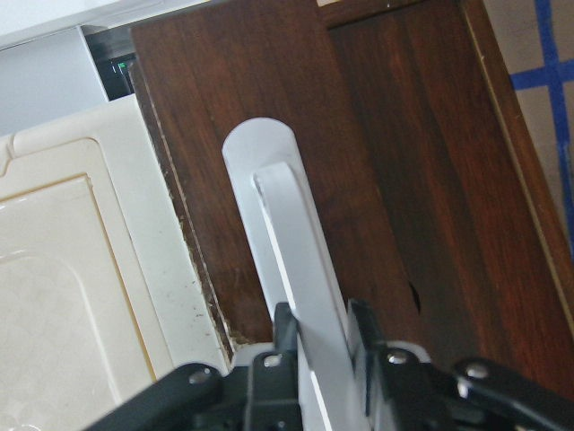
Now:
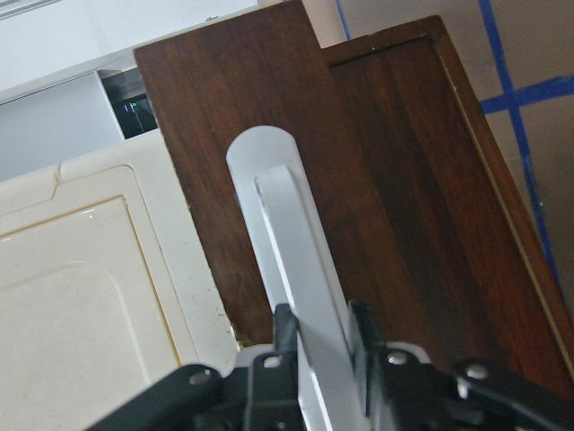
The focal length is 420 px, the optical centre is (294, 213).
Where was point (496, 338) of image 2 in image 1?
[511, 347]
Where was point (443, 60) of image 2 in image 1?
[470, 23]
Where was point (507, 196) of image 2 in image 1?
[533, 187]
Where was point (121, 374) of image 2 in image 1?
[85, 379]
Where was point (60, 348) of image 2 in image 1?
[14, 349]
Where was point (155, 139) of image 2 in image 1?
[125, 107]
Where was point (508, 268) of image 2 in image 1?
[530, 271]
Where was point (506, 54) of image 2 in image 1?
[551, 18]
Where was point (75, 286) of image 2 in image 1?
[31, 279]
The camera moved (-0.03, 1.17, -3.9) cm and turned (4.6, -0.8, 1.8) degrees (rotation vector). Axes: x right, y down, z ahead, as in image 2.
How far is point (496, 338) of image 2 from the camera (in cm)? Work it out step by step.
Same point in image 1: (511, 347)
Lens distortion: small
Without the rotation = (511, 347) rotated by (-4.6, 0.8, -1.8) degrees = (530, 379)
Shift in y = 379 - 338 = 41 px
Pixels from centre = 379 - 213 = 166 px
Depth = (focal length * move down - pixels from centre * move ahead) / shift = (420 * 1.17 - 166 * (-3.9)) / 41 = (491.4 - (-647.4)) / 41 = 1138.8 / 41 = 27.8 cm
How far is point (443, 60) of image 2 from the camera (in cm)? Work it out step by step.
Same point in image 1: (470, 23)
Lens distortion: small
Without the rotation = (470, 23) rotated by (-4.6, 0.8, -1.8) degrees = (466, 56)
Shift in x = 466 - 443 = 23 px
Pixels from centre = 466 - 294 = 172 px
Depth = (focal length * move right - pixels from centre * move ahead) / shift = (420 * (-0.03) - 172 * (-3.9)) / 23 = (-12.6 - (-670.8)) / 23 = 658.2 / 23 = 28.6 cm
